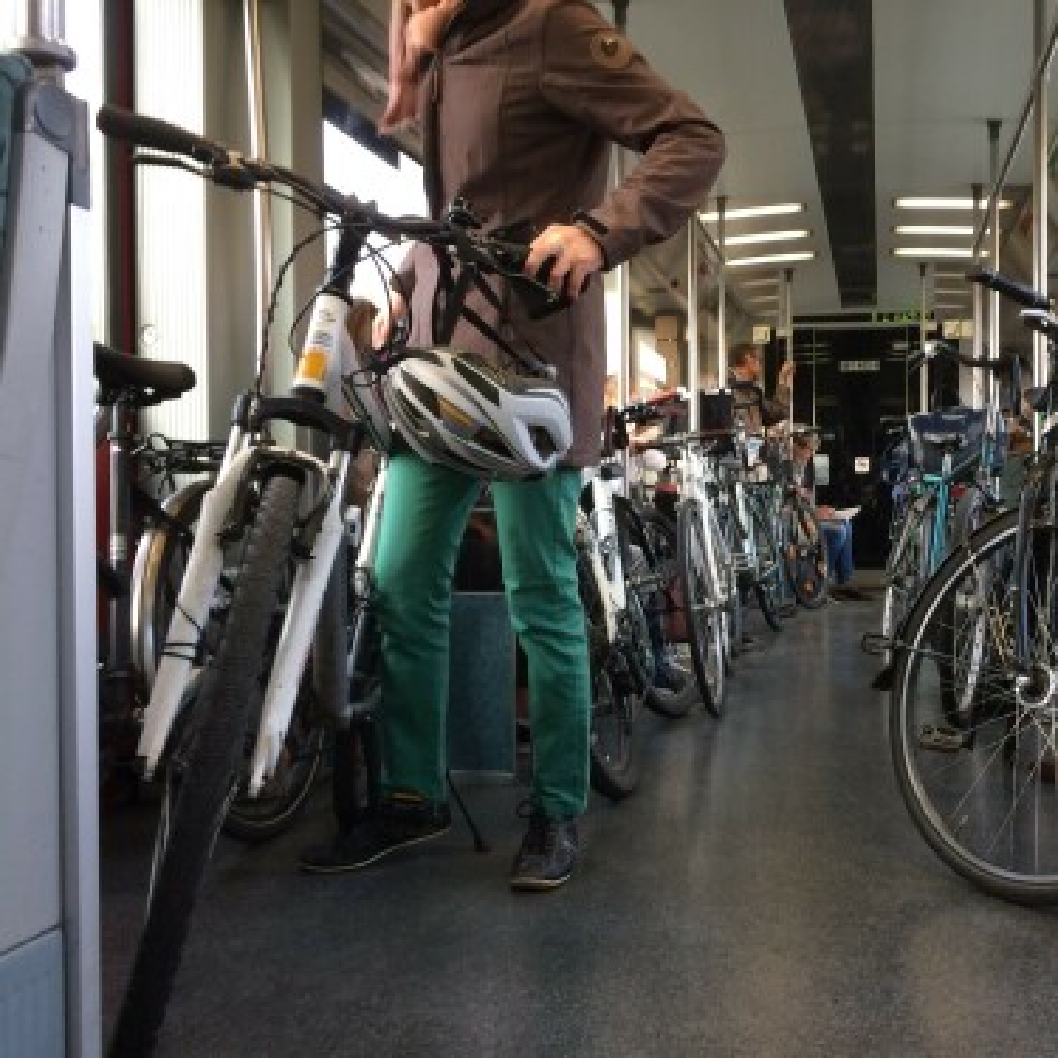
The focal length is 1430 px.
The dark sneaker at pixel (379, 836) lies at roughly 2.50 m from the camera.
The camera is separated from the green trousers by 2.44 m.
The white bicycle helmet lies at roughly 1.99 m from the camera.
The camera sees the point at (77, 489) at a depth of 1.38 m.
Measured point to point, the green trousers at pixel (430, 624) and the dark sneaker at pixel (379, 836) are 0.39 m apart.
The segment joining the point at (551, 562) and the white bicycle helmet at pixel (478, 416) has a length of 0.48 m.
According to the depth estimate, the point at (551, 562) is 2.41 m from the camera.
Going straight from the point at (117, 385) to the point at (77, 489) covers 1.20 m.
